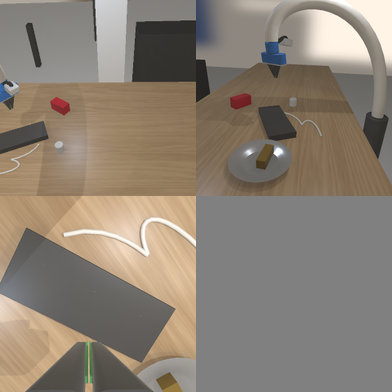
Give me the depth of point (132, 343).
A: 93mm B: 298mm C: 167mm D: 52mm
B
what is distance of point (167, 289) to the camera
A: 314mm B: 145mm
A
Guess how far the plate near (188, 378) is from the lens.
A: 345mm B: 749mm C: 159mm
A
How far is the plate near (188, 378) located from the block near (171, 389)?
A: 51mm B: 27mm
A
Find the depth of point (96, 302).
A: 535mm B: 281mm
B
